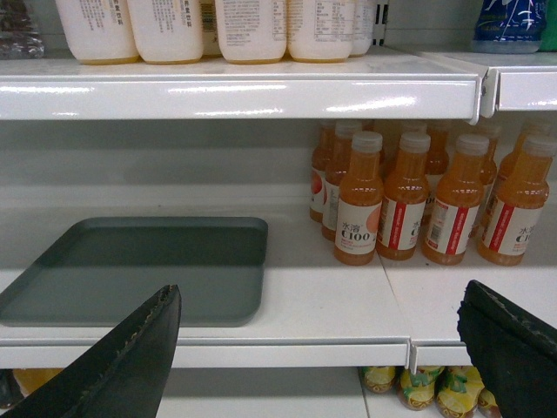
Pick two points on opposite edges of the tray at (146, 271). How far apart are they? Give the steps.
Real size: about 34.5 cm
Edges: (23, 271), (263, 271)
Size in pixels = 263 - 23 = 240 px
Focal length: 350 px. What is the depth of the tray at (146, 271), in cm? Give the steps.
Distance = focal length * real size / size in pixels = 350 * 34.5 / 240 = 50.3 cm
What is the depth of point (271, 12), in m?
0.298
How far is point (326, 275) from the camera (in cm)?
51.4
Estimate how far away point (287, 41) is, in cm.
32.4
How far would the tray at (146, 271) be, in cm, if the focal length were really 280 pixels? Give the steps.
Distance = focal length * real size / size in pixels = 280 * 34.5 / 240 = 40.2 cm
